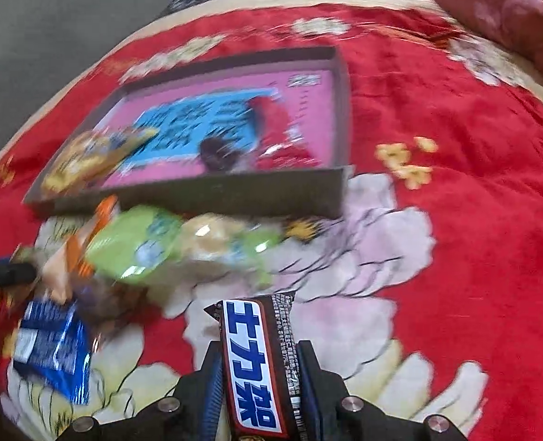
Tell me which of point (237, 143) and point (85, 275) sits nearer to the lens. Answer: Point (85, 275)
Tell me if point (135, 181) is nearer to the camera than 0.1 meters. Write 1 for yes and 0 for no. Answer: 0
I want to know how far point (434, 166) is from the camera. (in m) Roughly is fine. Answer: 0.18 meters
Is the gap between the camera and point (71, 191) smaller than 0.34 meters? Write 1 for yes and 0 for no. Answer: 1
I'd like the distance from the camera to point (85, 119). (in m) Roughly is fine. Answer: 0.30 meters
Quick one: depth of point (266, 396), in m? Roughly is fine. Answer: 0.08 meters
